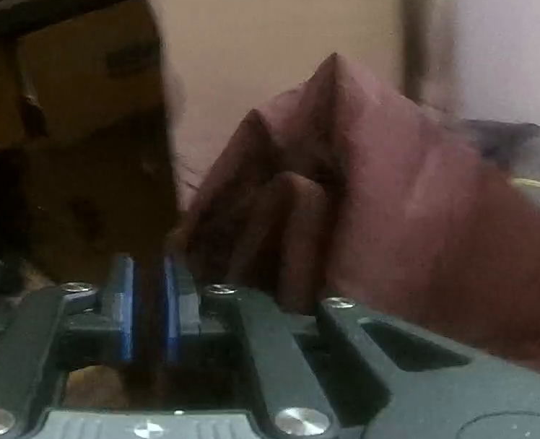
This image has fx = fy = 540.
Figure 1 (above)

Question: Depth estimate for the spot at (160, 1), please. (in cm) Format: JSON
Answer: {"value_cm": 44.3}

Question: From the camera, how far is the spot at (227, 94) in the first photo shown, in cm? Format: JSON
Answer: {"value_cm": 47.2}

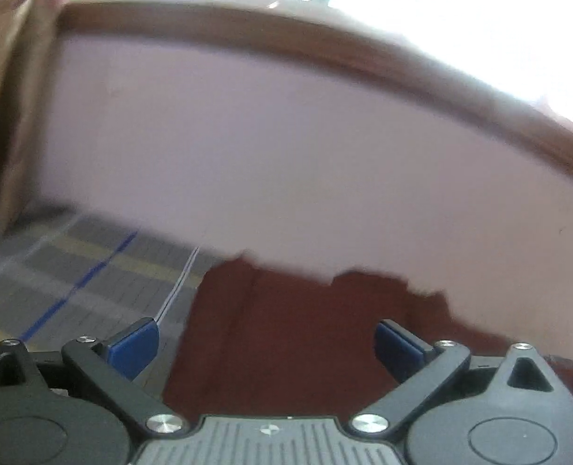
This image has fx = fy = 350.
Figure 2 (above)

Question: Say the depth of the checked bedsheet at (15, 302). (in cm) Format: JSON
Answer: {"value_cm": 29.1}

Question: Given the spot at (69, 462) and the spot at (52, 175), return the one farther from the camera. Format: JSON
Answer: {"value": "spot at (52, 175)"}

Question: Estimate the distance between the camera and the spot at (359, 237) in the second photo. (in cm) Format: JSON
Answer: {"value_cm": 54.3}

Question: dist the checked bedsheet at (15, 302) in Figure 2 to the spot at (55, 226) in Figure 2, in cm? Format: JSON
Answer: {"value_cm": 22.5}

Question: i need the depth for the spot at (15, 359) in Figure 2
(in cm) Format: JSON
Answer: {"value_cm": 7.1}

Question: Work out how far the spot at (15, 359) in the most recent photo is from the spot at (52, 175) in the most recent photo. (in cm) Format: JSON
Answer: {"value_cm": 62.0}

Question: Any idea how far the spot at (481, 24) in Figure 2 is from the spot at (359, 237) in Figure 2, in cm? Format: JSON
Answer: {"value_cm": 49.7}

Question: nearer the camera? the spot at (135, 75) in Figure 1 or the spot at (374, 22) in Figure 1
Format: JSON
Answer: {"value": "spot at (374, 22) in Figure 1"}

